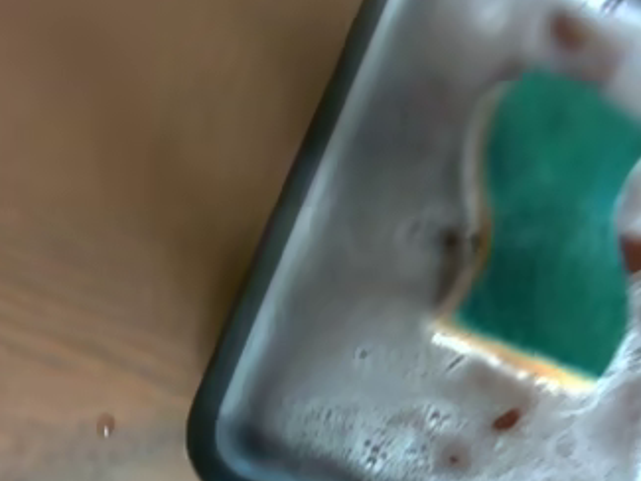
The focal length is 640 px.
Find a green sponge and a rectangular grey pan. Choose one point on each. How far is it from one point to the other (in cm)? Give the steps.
Green sponge: pixel (555, 221), depth: about 24.9 cm
Rectangular grey pan: pixel (350, 251), depth: about 24.8 cm
Difference across the image: about 8.0 cm
Depth difference = 24.9 - 24.8 = 0.1 cm
Distance = sqrt(difference across the image^2 + depth difference^2) = sqrt(8.0^2 + 0.1^2) = 8.0 cm
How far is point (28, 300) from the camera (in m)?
0.227
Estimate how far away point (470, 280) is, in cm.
24.7
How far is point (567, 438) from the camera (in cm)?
25.6
